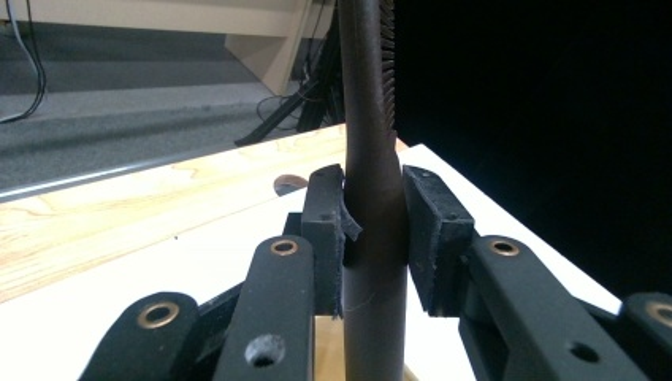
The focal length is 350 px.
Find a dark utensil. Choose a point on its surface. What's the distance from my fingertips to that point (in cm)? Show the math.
Where the fingertips would meet: at (366, 196), depth ≈ 11.2 cm
Dark utensil: at (366, 102), depth ≈ 8.7 cm
Forward = object depth - fingertip depth = 8.7 - 11.2 = -2.5 cm
Right of the fingertips ≈ -0.2 cm
Down from the fingertips ≈ -2.4 cm
Distance = sqrt(forward^2 + right^2 + down^2) = sqrt((-2.5)^2 + (-0.2)^2 + (-2.4)^2) = 3.5 cm
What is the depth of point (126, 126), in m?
1.321
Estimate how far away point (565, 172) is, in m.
0.877
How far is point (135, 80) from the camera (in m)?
1.549
